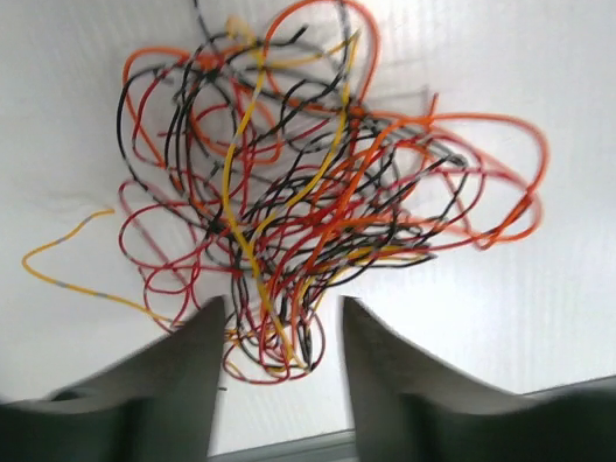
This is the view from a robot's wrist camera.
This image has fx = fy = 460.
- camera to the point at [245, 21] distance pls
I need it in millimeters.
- Close to 167 mm.
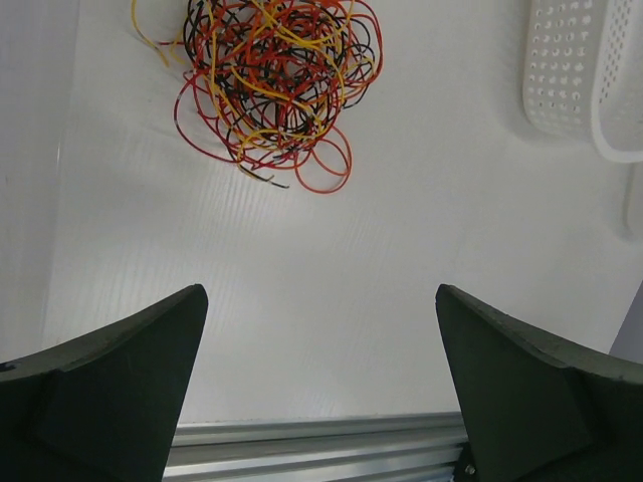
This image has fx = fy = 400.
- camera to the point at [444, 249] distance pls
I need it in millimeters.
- Close to 407 mm.
